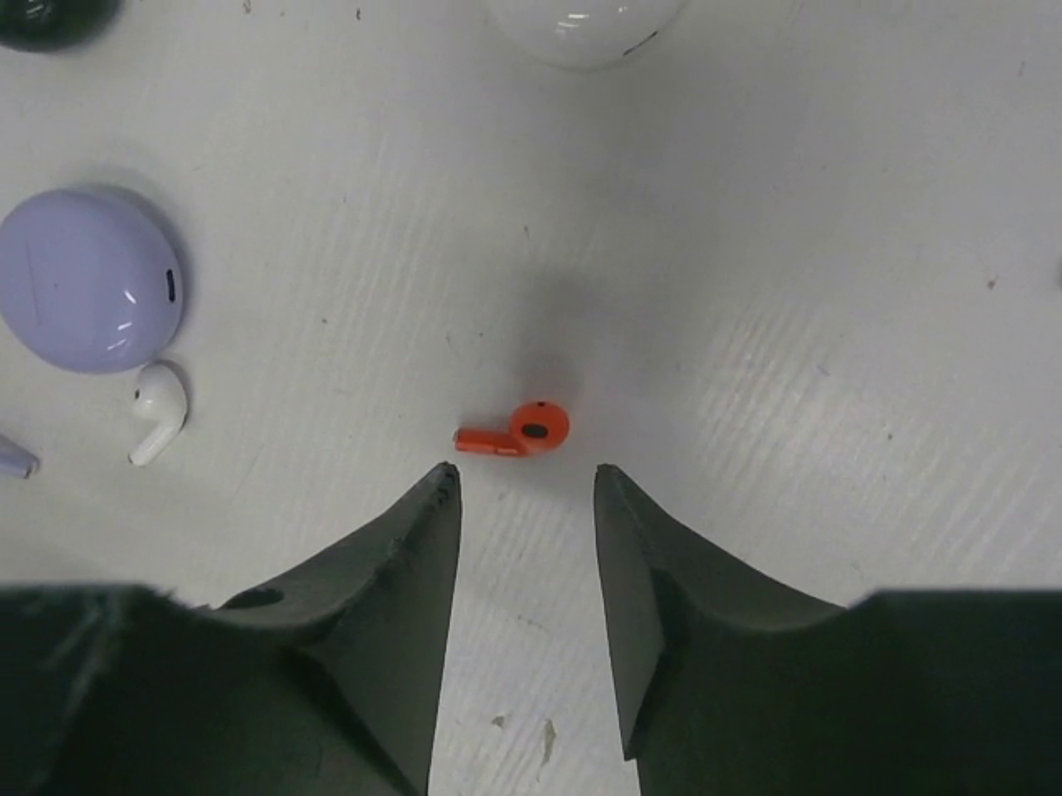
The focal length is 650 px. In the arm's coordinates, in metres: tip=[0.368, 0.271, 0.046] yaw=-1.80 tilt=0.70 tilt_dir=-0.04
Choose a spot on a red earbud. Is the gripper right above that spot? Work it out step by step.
Red earbud: at (518, 431)
Where the gripper would land: (539, 456)
Gap right in the image ≈ -0.005 m
Gap up in the image ≈ 0.007 m
Image right, in the arm's axes = (cos(yaw), sin(yaw)) = (cos(-1.80), sin(-1.80)) = (-0.227, -0.974)
Image up, in the arm's axes = (-sin(yaw), cos(yaw)) = (0.974, -0.227)
Move = gap right × image right + gap up × image up = -0.005 × (-0.227, -0.974) + 0.007 × (0.974, -0.227) = (0.008, 0.003) m
Target = tip + move = (0.368, 0.271) + (0.008, 0.003) = (0.376, 0.274) m
Distance to move = √(0.008² + 0.003²) = 0.009 m
Lined up (within 0.02 m)? 0.009 < 0.02, so yes
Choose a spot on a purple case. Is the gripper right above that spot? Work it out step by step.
Purple case: at (92, 276)
Where the gripper would land: (539, 456)
Gap right in the image ≈ -0.115 m
Gap up in the image ≈ 0.046 m
Image right, in the arm's axes = (cos(yaw), sin(yaw)) = (cos(-1.80), sin(-1.80)) = (-0.227, -0.974)
Image up, in the arm's axes = (-sin(yaw), cos(yaw)) = (0.974, -0.227)
Move = gap right × image right + gap up × image up = -0.115 × (-0.227, -0.974) + 0.046 × (0.974, -0.227) = (0.071, 0.102) m
Target = tip + move = (0.368, 0.271) + (0.071, 0.102) = (0.439, 0.373) m
Distance to move = √(0.071² + 0.102²) = 0.124 m
Lined up (within 0.02 m)? 0.124 ≥ 0.02, so no
